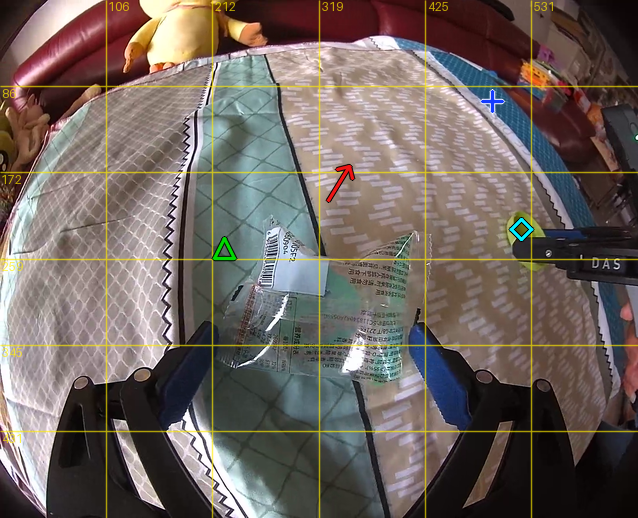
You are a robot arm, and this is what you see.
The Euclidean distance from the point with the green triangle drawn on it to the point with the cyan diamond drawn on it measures twenty-four centimetres.
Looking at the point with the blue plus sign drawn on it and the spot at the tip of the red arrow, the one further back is the point with the blue plus sign drawn on it.
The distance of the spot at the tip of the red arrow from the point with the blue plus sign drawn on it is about thirty-six centimetres.
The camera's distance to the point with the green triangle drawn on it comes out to fourteen centimetres.
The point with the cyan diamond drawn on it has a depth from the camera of fifteen centimetres.
